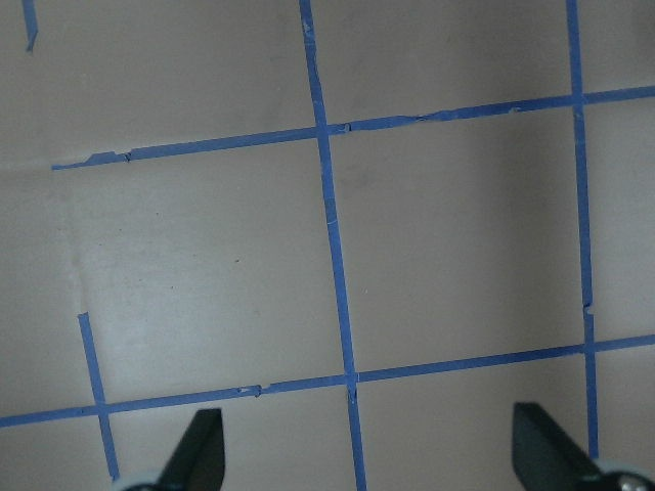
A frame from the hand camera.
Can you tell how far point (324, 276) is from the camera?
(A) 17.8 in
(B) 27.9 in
(A) 17.8 in
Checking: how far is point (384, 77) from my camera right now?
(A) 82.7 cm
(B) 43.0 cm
(B) 43.0 cm
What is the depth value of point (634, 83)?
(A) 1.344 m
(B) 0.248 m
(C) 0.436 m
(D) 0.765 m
(C) 0.436 m
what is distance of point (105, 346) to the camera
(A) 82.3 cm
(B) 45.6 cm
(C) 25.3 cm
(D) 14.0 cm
(B) 45.6 cm
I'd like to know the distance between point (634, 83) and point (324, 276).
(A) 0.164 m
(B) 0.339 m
(B) 0.339 m
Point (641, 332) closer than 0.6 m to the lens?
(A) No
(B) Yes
(B) Yes
